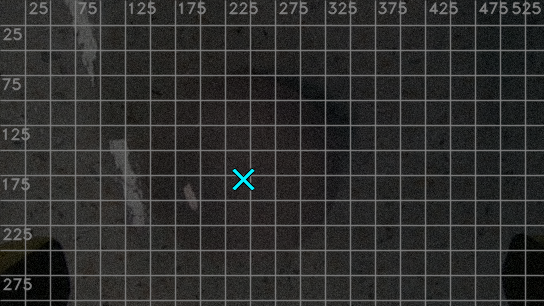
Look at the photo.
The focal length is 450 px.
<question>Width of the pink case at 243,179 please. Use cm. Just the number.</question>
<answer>4.8</answer>
